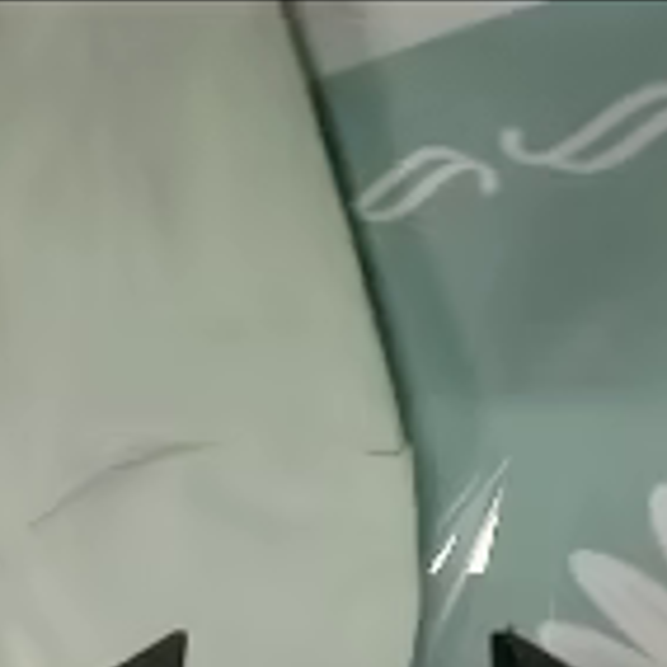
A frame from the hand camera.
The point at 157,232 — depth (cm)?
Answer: approximately 21.8 centimetres
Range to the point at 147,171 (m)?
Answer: approximately 0.212 metres
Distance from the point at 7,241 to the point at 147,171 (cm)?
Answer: approximately 5.1 centimetres
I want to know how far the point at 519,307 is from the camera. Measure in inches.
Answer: approximately 7.1 inches
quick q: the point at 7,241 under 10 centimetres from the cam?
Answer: no
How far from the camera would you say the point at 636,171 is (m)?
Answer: approximately 0.161 metres
